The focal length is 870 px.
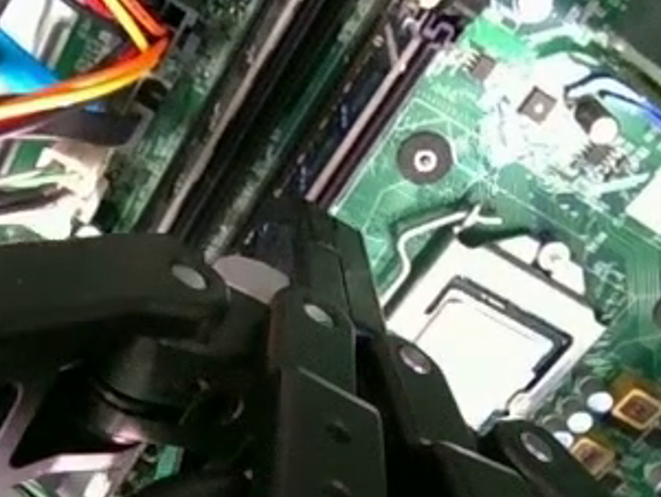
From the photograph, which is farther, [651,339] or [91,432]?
[651,339]

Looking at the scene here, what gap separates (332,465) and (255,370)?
2.7 centimetres

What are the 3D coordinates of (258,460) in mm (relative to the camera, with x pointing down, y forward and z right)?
(21, 86, -7)

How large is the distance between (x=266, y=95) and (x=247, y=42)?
0.01 m

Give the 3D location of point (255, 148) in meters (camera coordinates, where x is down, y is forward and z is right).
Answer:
(-0.022, 0.191, -0.016)

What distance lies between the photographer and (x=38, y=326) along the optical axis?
0.293 feet

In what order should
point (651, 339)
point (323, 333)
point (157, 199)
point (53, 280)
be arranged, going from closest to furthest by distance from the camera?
point (53, 280) → point (323, 333) → point (157, 199) → point (651, 339)

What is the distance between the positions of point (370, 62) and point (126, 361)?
93mm

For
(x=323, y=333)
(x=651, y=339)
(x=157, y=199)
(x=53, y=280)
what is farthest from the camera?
(x=651, y=339)

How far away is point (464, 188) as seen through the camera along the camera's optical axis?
0.660 ft

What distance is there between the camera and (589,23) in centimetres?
18.5

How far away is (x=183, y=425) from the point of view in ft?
0.36

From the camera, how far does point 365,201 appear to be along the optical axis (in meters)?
0.20

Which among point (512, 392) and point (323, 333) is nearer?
point (323, 333)

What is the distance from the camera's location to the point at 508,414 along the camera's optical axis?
22.4cm

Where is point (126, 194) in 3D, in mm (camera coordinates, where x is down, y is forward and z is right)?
(-12, 198, -47)

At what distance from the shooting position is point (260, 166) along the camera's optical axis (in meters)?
0.19

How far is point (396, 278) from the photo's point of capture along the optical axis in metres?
0.21

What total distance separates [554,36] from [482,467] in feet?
0.37

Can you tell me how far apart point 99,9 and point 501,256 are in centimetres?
10.6

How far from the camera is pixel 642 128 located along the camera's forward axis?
0.20 meters

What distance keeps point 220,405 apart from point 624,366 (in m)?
0.14
